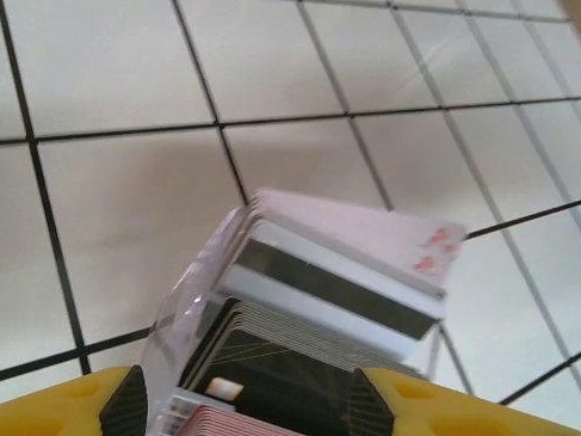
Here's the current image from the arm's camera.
| gripper tip distance to the tile seen at column 104, row 59 (cm) | 21 |
